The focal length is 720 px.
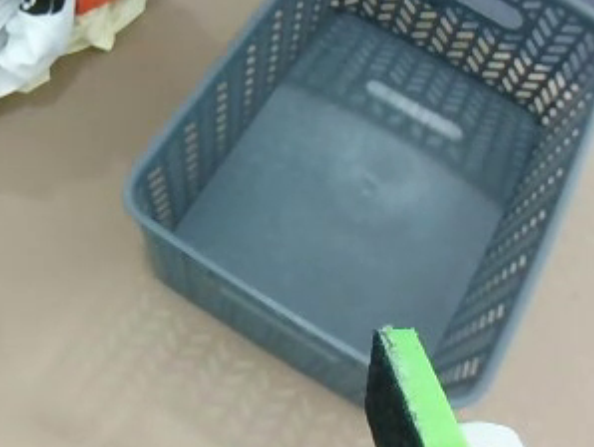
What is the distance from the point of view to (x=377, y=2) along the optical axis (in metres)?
0.573

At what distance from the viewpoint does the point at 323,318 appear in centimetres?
49.6

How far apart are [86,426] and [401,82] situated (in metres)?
0.353

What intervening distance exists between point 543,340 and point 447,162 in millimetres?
154

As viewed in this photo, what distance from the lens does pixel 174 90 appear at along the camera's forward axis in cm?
55.0

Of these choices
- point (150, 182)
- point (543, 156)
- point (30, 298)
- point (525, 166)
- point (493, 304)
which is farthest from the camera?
point (525, 166)

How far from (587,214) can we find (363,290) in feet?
0.667

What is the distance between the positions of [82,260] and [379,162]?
0.755ft

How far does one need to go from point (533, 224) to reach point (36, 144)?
356mm

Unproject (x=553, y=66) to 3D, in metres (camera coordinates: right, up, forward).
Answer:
(0.200, 0.116, 0.528)

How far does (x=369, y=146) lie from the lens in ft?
1.805

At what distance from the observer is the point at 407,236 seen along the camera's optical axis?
0.527m

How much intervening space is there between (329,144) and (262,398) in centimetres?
19.5

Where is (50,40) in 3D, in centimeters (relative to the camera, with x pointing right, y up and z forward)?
(-16.9, 12.6, 46.9)

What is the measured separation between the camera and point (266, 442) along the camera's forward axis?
0.462m

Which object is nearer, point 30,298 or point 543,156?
point 30,298

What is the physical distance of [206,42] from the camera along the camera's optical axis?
1.873 ft

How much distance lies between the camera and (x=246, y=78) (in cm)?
47.3

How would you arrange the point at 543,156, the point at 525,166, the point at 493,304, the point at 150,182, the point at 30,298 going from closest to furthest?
the point at 150,182
the point at 493,304
the point at 30,298
the point at 543,156
the point at 525,166

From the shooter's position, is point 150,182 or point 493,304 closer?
point 150,182

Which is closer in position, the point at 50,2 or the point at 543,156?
the point at 50,2

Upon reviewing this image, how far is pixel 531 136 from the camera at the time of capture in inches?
22.59

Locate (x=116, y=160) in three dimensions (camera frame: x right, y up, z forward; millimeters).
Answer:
(-132, 46, 520)
